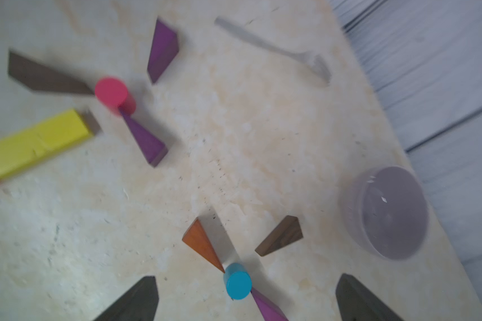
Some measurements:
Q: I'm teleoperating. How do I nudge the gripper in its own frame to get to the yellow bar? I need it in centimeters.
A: Expressed in the hand's own frame, the displacement to the yellow bar is 22.3 cm left, 2.4 cm up and 11.2 cm forward.
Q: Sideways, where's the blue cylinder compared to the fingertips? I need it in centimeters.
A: The lateral shift required before the jaws line up with the blue cylinder is 1.5 cm left.
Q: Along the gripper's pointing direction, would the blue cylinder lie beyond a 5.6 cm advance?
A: Yep
